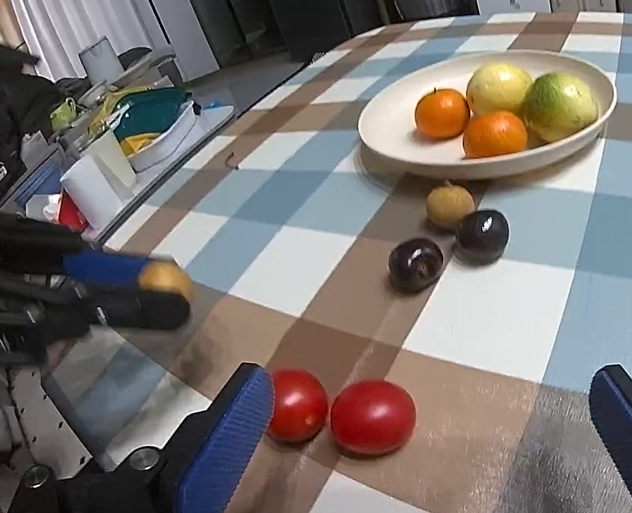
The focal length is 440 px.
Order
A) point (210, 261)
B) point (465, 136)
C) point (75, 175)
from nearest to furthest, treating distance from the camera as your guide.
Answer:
point (465, 136) → point (210, 261) → point (75, 175)

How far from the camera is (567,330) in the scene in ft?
0.548

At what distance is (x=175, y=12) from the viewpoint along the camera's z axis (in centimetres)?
318.1

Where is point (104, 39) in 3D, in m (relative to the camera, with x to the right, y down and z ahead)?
(-0.927, -0.850, 1.469)

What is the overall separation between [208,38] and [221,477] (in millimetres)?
3912

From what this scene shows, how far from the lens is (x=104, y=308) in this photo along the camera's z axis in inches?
5.68

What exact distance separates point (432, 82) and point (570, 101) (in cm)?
17.9

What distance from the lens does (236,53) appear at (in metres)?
3.373

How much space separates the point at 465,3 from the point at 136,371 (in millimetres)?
2424

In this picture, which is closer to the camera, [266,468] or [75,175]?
[266,468]

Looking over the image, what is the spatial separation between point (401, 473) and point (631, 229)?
0.572 feet

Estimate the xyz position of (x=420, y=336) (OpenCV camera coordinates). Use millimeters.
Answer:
(49, 39, 201)

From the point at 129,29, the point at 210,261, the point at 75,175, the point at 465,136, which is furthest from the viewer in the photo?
the point at 129,29

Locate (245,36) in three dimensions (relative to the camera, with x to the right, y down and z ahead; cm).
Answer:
(-66.5, -175.6, 319.2)

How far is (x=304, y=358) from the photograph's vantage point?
22.2 cm

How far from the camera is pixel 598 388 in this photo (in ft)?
0.290

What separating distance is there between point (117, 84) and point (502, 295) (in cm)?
162.1

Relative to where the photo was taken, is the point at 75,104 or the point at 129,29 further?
the point at 129,29

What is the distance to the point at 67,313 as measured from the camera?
0.130 meters

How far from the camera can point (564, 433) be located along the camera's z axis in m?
0.136

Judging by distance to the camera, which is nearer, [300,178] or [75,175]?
[300,178]

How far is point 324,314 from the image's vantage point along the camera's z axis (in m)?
0.239

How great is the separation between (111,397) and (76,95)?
1.998 metres
